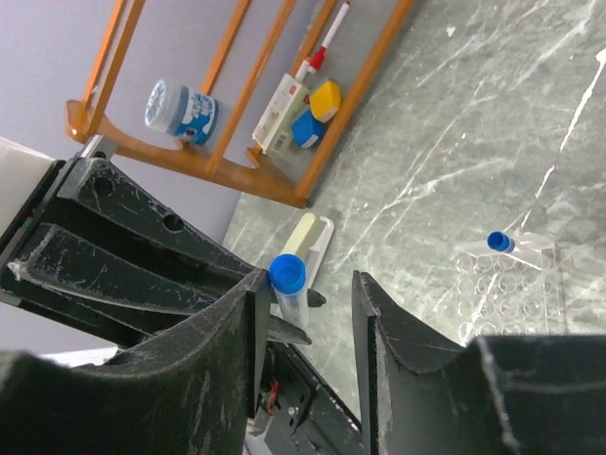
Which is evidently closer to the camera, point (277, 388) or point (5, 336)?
point (277, 388)

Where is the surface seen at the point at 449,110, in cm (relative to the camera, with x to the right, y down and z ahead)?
(15.9, -12.7, 44.9)

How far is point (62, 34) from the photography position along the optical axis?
587 mm

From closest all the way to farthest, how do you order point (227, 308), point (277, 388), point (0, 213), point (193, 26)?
point (227, 308)
point (0, 213)
point (277, 388)
point (193, 26)

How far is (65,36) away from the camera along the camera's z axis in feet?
1.934

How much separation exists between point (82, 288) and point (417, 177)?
1.220ft

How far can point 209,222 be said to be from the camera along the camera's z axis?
0.801 meters

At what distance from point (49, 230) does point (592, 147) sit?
374 millimetres

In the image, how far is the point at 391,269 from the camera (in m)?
0.467

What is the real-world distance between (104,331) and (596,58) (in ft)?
1.353

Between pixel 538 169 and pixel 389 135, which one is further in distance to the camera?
pixel 389 135

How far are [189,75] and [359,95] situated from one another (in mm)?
300

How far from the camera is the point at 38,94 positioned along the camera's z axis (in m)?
0.600

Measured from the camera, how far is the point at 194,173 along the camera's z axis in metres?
0.511

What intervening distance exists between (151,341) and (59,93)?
25.32 inches

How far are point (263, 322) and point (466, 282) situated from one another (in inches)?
11.77

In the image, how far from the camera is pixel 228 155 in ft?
2.521

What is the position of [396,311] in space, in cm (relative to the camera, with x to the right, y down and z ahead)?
(2.2, 2.0, 10.1)

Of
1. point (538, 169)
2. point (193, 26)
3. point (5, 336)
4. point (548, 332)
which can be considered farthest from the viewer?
point (5, 336)

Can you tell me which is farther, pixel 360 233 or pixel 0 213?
pixel 360 233

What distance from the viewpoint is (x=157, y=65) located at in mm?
658

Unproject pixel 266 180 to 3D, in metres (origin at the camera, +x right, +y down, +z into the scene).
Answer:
(-0.051, -0.066, 0.603)

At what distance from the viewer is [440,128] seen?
1.489 ft
